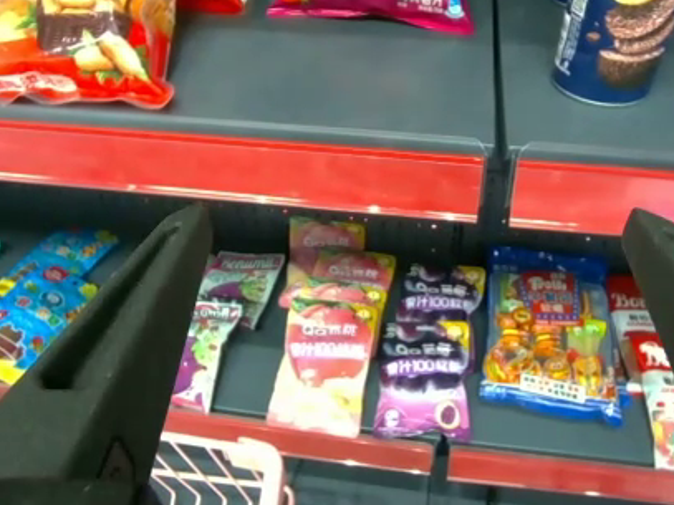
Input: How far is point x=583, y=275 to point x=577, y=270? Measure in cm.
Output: It comes to 1.1 centimetres.
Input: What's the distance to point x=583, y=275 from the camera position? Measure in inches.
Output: It's about 28.3 inches away.
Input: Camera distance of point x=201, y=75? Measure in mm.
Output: I'd estimate 400 millimetres.
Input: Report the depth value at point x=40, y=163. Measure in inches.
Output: Close to 15.4 inches.
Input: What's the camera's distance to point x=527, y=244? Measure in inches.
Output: It's about 29.8 inches away.
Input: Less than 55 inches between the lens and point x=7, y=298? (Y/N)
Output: Y
